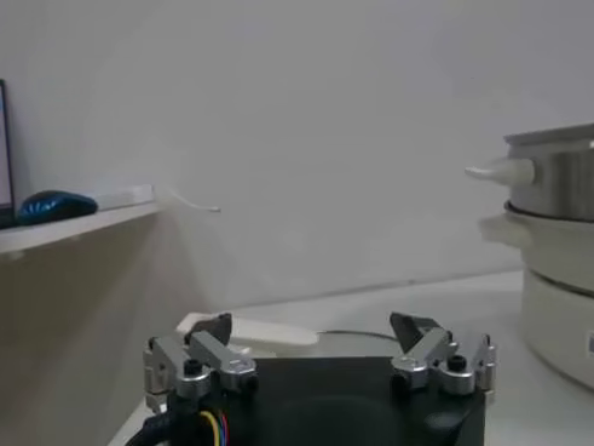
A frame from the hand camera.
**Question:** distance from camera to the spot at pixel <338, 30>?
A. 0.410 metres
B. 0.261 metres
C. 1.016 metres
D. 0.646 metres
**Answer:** D.

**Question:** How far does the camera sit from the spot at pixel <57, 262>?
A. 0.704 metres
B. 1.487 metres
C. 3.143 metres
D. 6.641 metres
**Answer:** A.

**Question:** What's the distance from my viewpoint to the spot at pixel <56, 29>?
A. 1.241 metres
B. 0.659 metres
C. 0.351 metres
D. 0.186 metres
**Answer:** B.

